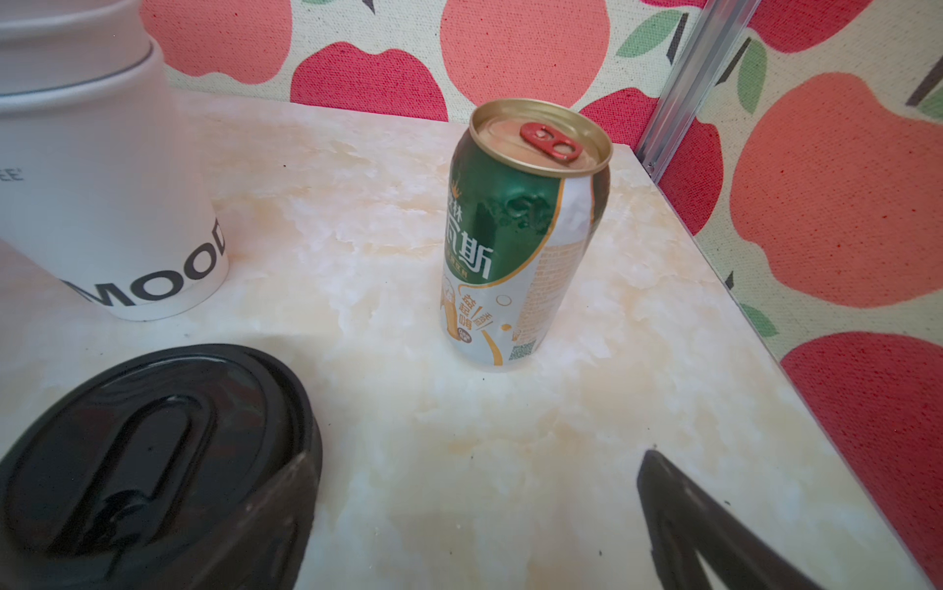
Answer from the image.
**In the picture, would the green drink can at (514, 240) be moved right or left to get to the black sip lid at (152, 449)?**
left

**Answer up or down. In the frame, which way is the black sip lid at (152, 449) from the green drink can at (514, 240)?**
down

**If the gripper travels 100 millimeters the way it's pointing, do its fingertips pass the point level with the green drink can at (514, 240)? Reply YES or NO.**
YES

